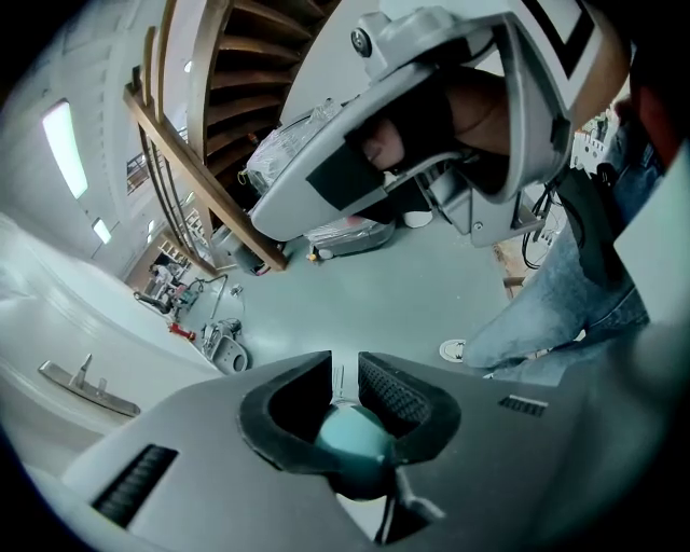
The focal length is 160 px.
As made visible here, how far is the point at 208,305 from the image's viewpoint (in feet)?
7.815

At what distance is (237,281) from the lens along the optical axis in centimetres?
231.0

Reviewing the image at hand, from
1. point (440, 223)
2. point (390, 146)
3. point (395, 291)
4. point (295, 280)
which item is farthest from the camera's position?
point (295, 280)

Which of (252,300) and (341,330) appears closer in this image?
(341,330)

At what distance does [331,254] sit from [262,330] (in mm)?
1022

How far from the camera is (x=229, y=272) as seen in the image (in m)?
2.702

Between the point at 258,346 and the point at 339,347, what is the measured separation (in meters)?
0.866

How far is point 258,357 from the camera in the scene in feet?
4.274

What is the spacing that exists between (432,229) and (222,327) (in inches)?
92.62

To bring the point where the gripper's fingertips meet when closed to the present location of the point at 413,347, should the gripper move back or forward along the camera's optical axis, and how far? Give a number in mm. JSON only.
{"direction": "forward", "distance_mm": 761}

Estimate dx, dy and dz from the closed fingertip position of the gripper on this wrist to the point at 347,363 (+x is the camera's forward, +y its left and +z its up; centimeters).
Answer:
(86.9, -0.4, -52.2)

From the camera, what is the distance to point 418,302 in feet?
3.329

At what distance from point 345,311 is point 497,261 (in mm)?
1174

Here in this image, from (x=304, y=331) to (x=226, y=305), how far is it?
63.36 inches

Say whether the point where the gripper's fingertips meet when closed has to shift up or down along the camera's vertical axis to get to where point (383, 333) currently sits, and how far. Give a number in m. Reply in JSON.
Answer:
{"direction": "down", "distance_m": 0.324}

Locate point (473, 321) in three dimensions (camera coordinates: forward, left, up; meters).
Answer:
(0.790, -0.747, -0.273)

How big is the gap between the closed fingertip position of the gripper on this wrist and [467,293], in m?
1.100

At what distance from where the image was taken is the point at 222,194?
3.900ft

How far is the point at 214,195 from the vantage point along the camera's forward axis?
1.119 metres

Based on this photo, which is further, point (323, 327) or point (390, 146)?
point (323, 327)

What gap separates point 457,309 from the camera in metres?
0.873

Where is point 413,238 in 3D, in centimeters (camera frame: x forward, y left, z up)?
(133.7, -58.7, 31.6)

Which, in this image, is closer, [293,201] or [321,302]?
[293,201]

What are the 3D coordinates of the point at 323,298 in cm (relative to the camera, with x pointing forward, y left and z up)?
(137.9, 18.7, -19.7)

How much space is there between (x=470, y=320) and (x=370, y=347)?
0.634 meters

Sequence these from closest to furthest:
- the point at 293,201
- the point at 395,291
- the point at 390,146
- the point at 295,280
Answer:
1. the point at 390,146
2. the point at 293,201
3. the point at 395,291
4. the point at 295,280

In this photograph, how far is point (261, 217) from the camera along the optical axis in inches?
3.99
